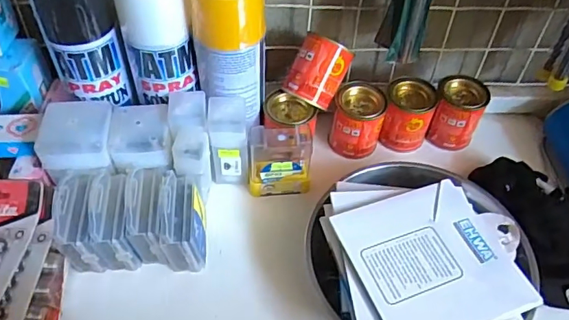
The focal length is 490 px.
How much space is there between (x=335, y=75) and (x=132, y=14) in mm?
208

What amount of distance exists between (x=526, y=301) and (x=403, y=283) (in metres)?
0.10

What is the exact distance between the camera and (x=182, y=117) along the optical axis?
0.46 m

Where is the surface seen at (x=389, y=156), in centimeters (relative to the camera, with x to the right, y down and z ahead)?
(12.2, -0.4, 56.9)

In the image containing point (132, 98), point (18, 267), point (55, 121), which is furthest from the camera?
point (132, 98)

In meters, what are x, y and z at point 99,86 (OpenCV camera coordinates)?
(-0.177, -0.070, 0.465)

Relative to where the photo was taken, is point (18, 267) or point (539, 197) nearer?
point (18, 267)

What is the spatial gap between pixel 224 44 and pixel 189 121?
79 millimetres

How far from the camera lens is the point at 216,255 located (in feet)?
1.54

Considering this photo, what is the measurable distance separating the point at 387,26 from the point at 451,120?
0.13 metres

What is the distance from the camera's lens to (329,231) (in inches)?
16.82

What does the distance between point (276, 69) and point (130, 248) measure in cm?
27.9

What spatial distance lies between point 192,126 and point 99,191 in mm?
102

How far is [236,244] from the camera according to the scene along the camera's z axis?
477mm

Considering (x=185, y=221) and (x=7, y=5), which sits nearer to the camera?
(x=185, y=221)

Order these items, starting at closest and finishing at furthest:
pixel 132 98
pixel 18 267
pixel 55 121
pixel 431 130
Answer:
pixel 18 267 < pixel 55 121 < pixel 132 98 < pixel 431 130

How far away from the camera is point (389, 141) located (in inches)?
22.00

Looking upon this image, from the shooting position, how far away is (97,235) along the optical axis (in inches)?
16.28

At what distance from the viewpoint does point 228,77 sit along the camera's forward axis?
45.7cm

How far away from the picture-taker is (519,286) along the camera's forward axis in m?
0.40

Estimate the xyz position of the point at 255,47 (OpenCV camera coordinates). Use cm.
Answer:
(-2.6, -10.3, 44.6)

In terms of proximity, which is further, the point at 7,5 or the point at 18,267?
the point at 7,5

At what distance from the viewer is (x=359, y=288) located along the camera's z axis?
15.43 inches
